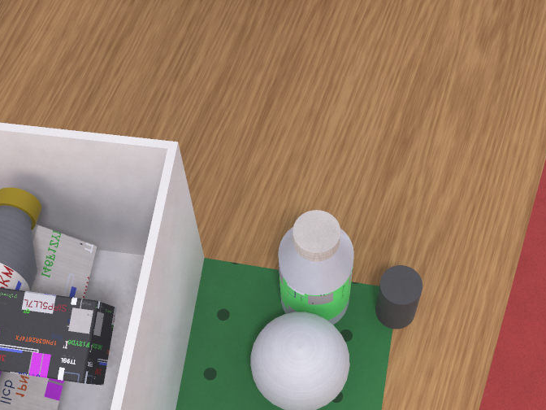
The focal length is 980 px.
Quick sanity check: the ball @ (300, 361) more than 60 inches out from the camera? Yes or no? No.
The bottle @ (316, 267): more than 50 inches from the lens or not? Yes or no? No.
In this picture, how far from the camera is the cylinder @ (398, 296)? Approx. 26 inches.
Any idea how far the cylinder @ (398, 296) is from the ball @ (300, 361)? Approx. 3 inches.
